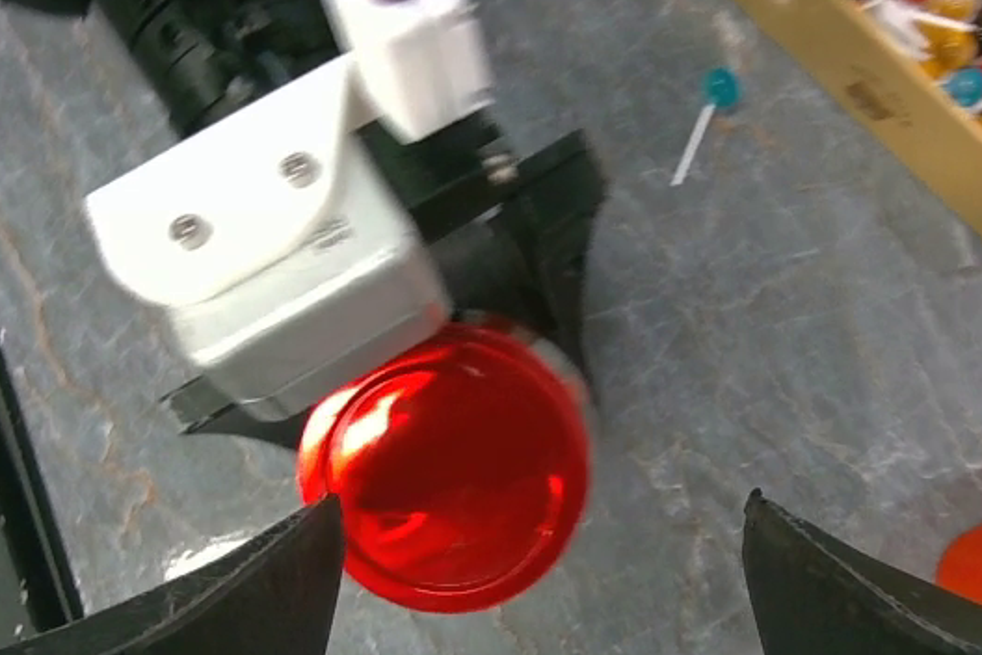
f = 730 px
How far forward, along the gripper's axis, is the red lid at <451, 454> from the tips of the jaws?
15 mm
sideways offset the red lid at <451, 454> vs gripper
20 mm to the left
